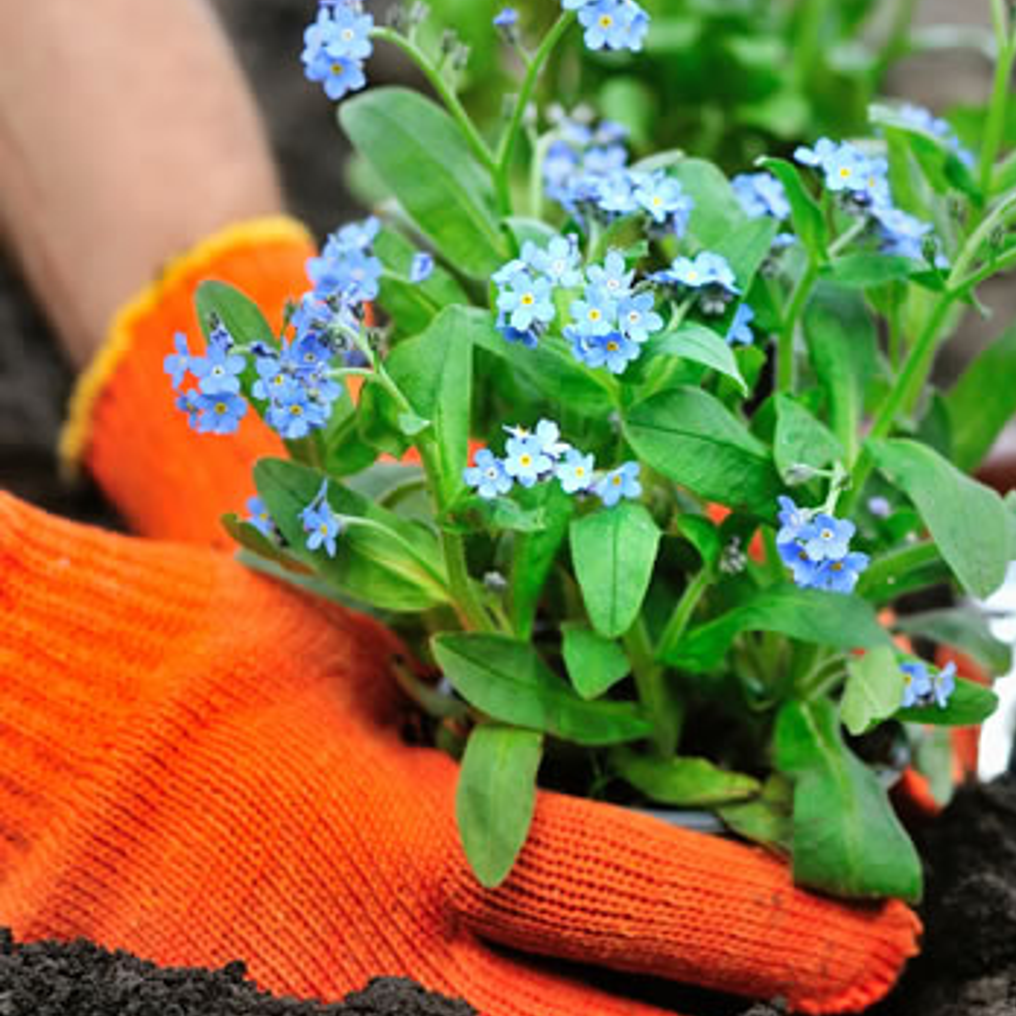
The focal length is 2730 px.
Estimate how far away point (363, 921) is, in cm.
45.1
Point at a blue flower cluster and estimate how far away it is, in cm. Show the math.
Position in the image: (296, 357)
Endpoints: (197, 430), (378, 258)
Apparent size = √((378 - 197)² + (430 - 258)²) = 250 px
Real size ≈ 4.0 cm
Distance = focal length · real size / apparent size = 2730 · 4.0 / 250 = 43.7 cm
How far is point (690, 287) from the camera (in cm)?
43.4
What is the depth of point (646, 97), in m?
0.657
